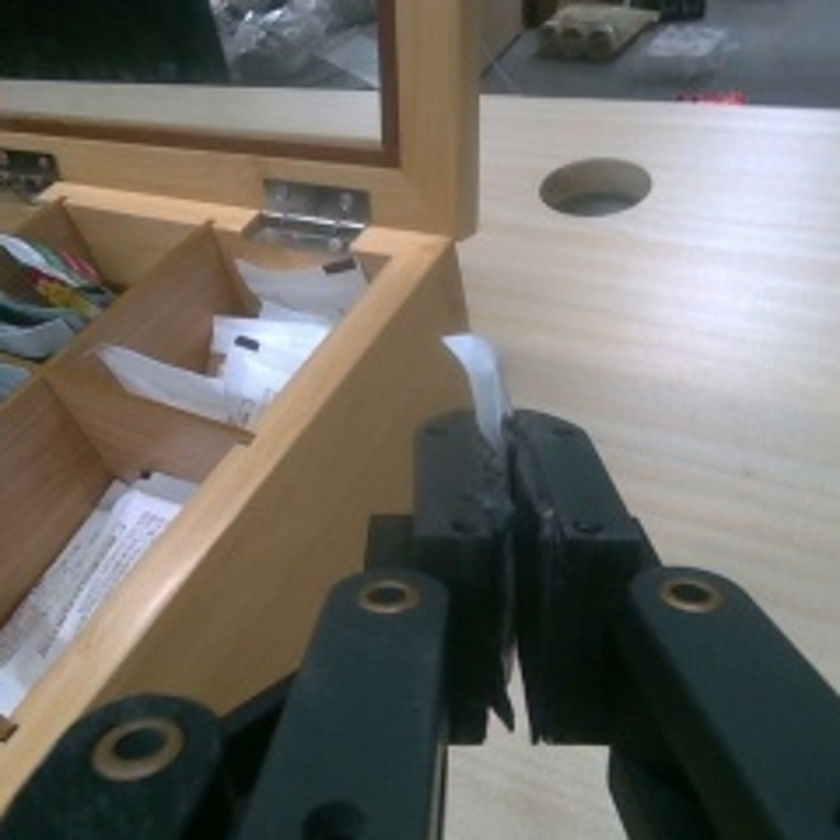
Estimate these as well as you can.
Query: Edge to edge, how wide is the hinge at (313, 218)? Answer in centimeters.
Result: 1.8 centimeters or so.
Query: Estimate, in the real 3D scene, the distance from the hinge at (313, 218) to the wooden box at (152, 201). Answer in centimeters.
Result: 6.3 centimeters or so.
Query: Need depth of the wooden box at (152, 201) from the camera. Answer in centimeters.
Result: Maybe 24.9 centimeters.
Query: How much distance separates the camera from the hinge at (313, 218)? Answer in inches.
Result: 8.8 inches from the camera.
